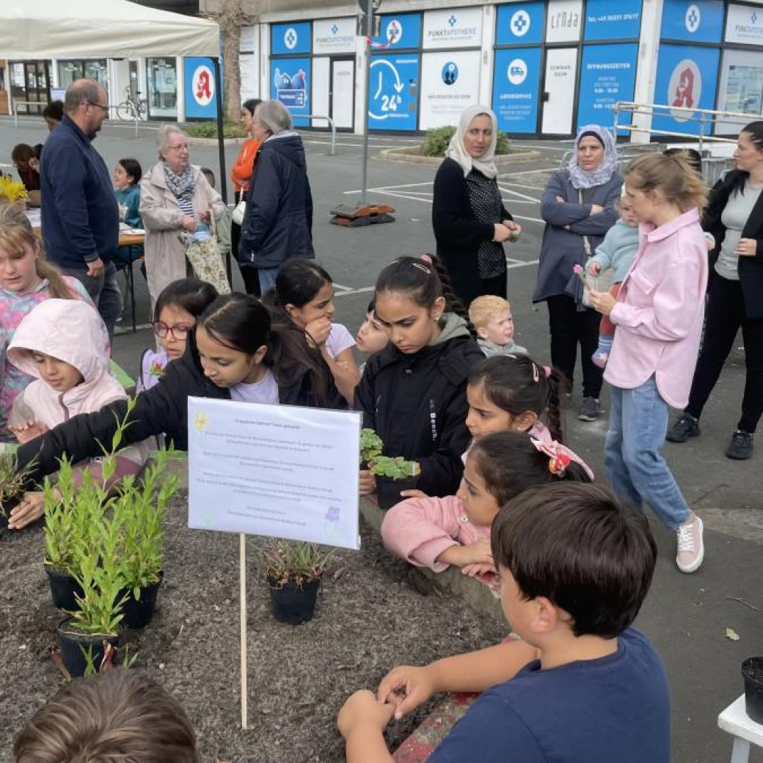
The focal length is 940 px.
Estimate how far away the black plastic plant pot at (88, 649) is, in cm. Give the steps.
Endpoints: (57, 643), (119, 643)
Real span ≈ 13.9 cm
Span in pixels = 119 - 57 = 62 px
Distance = focal length * real span / span in pixels = 940 * 13.9 / 62 = 210.7 cm
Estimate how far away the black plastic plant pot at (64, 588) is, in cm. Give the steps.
Endpoints: (59, 569), (70, 611)
Real span ≈ 10.8 cm
Span in pixels = sqrt((70 - 59)^2 + (611 - 569)^2) = 43 px
Distance = focal length * real span / span in pixels = 940 * 10.8 / 43 = 236.1 cm
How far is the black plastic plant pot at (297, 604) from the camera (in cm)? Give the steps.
Endpoints: (269, 596), (318, 596)
Real span ≈ 12.4 cm
Span in pixels = 318 - 269 = 49 px
Distance = focal length * real span / span in pixels = 940 * 12.4 / 49 = 237.9 cm
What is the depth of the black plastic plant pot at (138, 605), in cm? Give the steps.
Endpoints: (160, 580), (126, 628)
Real span ≈ 14.5 cm
Span in pixels = sqrt((160 - 126)^2 + (628 - 580)^2) = 59 px
Distance = focal length * real span / span in pixels = 940 * 14.5 / 59 = 231.0 cm
